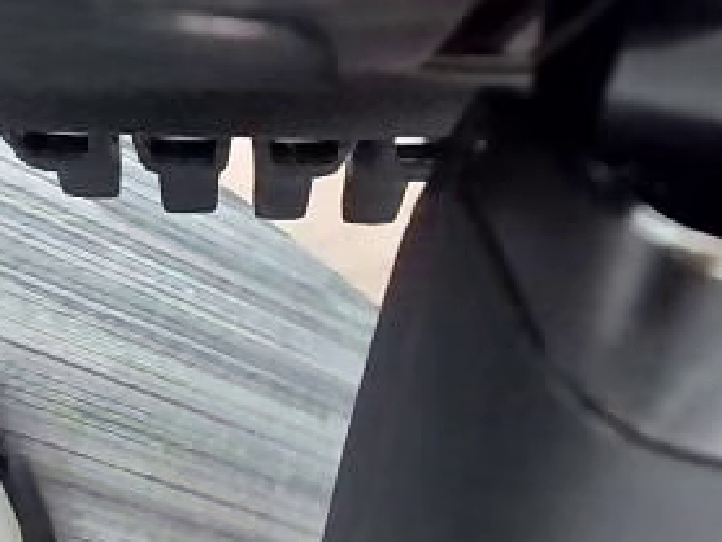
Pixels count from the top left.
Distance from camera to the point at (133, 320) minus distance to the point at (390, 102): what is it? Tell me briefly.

53.2 cm behind.

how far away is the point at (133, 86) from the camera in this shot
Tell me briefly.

Maybe 7.1 cm.

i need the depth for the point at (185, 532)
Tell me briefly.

60.8 cm, roughly.

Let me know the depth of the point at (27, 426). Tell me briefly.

About 55.1 cm.

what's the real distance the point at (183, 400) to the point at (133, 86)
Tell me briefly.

Approximately 57.4 cm.

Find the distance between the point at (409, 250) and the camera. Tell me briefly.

Approximately 6.7 cm.

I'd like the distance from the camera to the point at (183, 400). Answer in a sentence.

The camera is 61.8 cm from the point at (183, 400).

